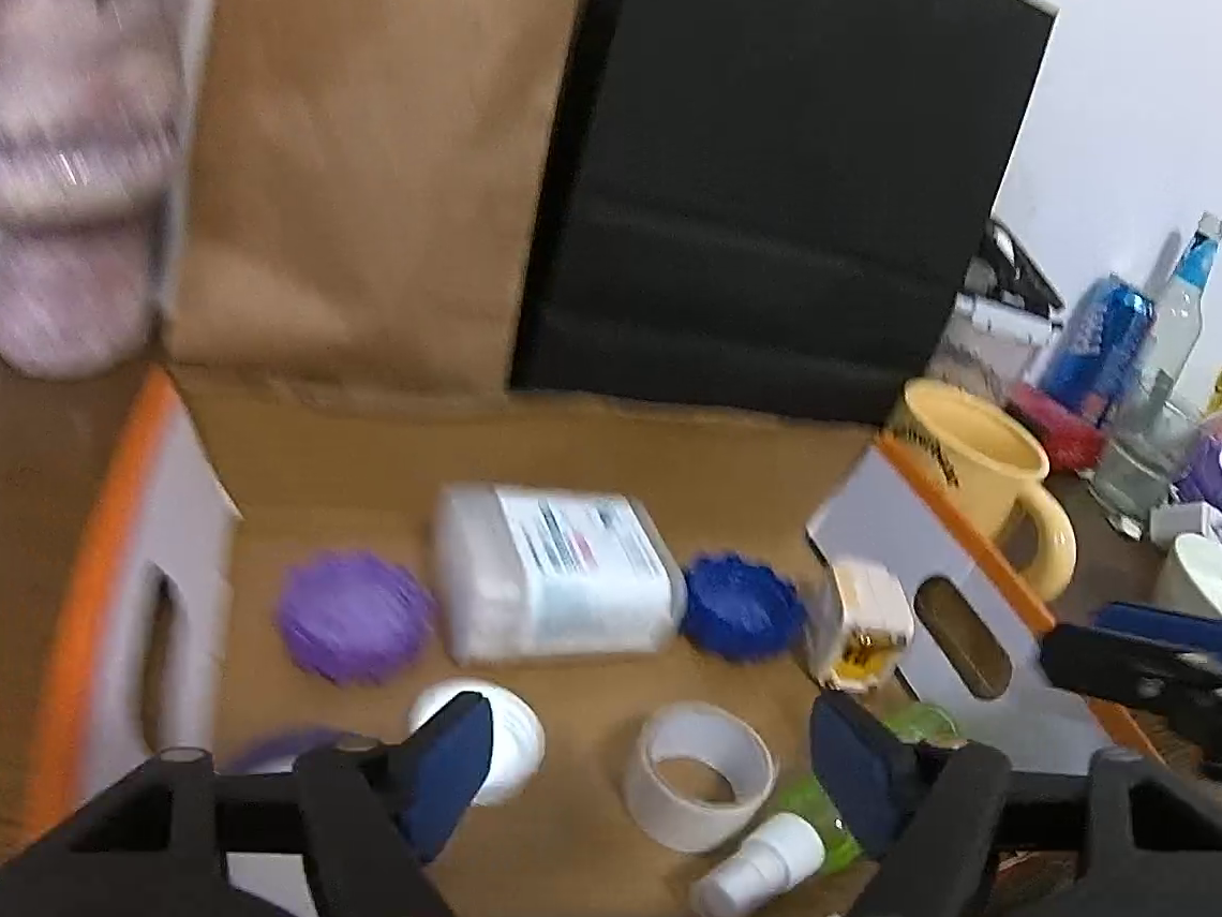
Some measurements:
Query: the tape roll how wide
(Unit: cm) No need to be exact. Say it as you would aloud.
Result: Five centimetres.
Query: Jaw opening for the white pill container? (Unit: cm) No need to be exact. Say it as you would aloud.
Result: Nine centimetres.
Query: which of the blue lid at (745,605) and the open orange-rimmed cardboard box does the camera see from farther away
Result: The blue lid.
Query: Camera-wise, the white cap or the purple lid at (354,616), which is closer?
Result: The white cap.
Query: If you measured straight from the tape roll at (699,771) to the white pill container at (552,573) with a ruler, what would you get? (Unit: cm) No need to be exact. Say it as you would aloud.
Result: Nine centimetres.
